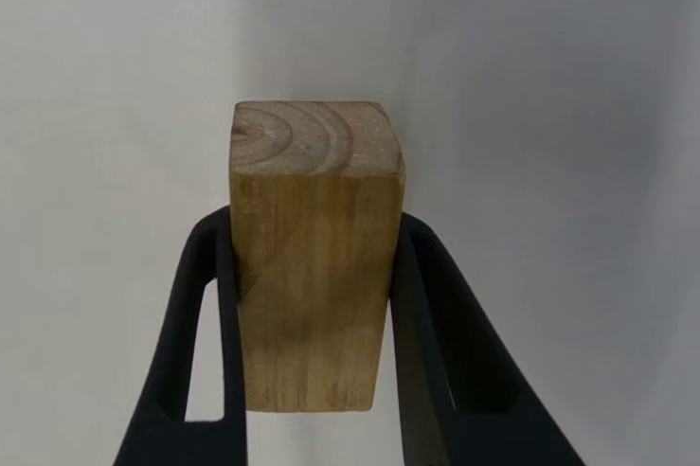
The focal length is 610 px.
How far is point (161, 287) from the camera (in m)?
0.191
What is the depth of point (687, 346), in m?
0.169
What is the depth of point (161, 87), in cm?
15.8
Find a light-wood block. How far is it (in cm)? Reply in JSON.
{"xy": [315, 257], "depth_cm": 11.1}
